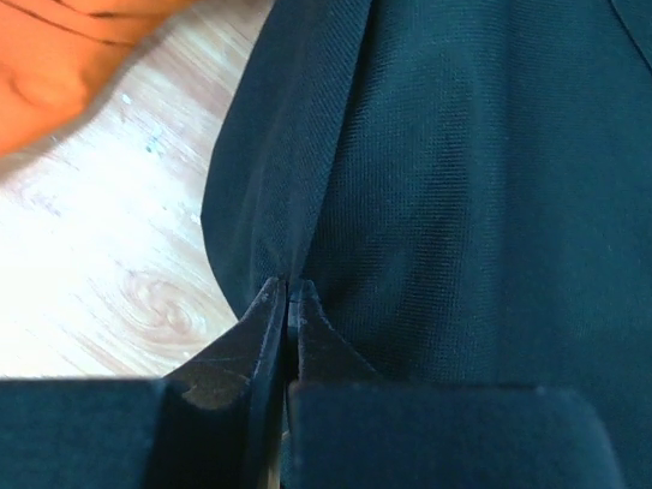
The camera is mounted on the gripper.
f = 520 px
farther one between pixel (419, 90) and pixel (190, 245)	pixel (190, 245)
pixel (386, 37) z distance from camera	0.149 meters
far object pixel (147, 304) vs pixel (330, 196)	pixel (147, 304)
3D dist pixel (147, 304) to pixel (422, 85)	0.178 meters
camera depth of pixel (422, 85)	0.151 meters
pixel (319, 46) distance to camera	0.137 meters
